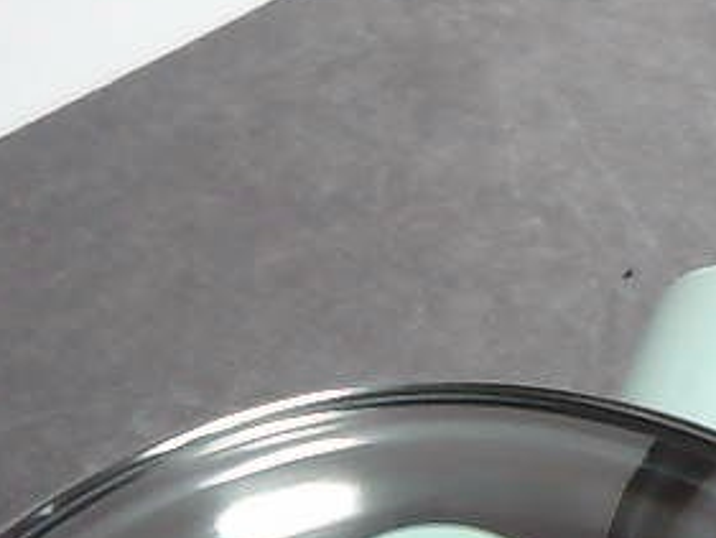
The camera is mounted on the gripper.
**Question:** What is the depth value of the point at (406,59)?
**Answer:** 600 millimeters

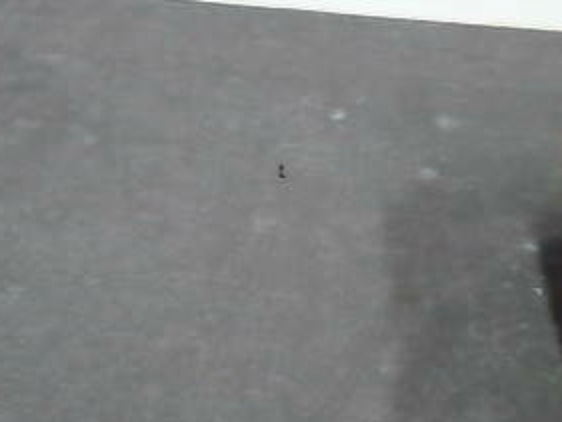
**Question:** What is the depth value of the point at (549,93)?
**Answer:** 581 millimeters

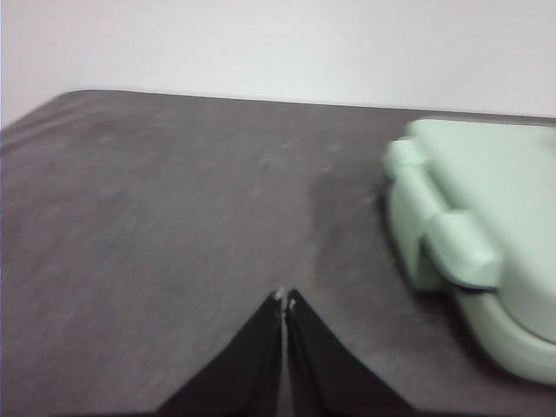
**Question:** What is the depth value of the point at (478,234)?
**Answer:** 229 millimeters

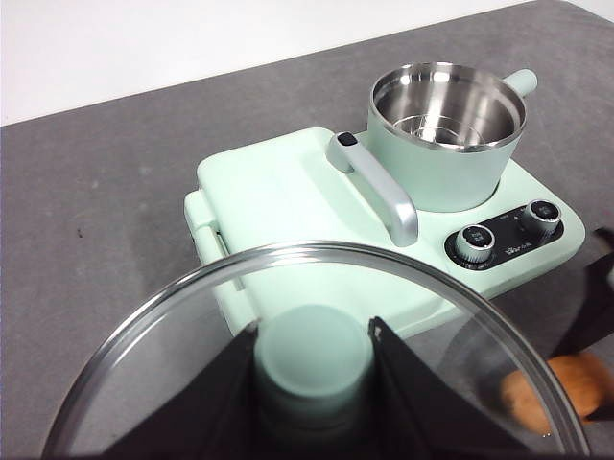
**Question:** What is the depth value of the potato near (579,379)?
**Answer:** 342 millimeters

